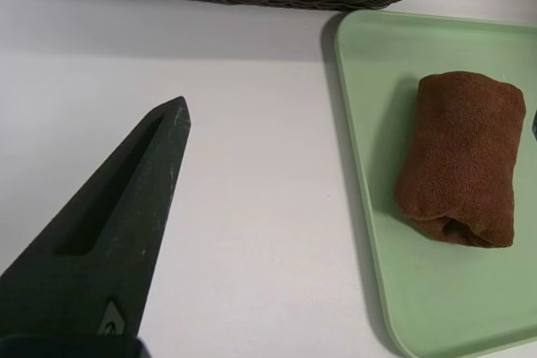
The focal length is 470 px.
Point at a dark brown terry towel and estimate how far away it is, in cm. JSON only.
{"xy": [454, 190], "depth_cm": 29.8}
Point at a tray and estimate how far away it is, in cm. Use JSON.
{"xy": [473, 300], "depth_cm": 33.3}
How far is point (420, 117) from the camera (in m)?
0.337
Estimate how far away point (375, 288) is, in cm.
31.4
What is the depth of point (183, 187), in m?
0.293
